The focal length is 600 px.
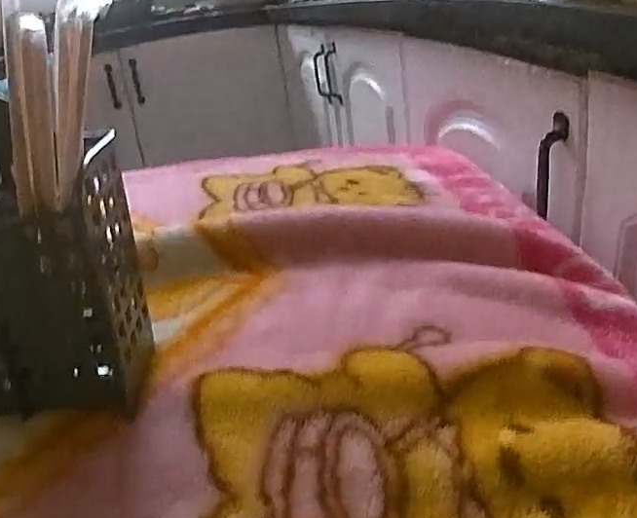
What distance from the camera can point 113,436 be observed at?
0.837ft

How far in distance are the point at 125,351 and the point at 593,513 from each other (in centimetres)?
22.3

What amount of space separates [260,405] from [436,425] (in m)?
0.083

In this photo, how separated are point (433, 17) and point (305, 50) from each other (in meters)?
0.752

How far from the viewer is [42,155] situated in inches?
8.39

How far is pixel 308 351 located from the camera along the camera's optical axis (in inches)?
12.37

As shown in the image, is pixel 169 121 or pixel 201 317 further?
pixel 169 121

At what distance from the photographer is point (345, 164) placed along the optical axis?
2.107 ft

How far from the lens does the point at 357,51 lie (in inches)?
38.96

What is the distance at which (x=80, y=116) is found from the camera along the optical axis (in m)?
0.209

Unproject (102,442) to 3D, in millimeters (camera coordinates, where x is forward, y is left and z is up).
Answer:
(250, 98, -83)

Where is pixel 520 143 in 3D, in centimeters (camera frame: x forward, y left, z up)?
(55.6, -20.0, 11.9)

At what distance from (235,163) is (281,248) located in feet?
0.902

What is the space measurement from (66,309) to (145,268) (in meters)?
0.156

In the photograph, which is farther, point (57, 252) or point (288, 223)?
point (288, 223)

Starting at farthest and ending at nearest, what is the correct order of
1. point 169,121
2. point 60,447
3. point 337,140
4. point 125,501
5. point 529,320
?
point 169,121, point 337,140, point 529,320, point 60,447, point 125,501

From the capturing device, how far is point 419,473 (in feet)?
0.759

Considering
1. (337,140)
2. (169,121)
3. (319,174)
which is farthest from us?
(169,121)

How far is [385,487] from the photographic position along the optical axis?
225mm

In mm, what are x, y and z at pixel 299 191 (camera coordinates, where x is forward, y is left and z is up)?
(564, 16, 63)

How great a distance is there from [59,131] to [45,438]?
0.147 metres

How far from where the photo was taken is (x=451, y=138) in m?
0.715

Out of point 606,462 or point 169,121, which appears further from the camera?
point 169,121
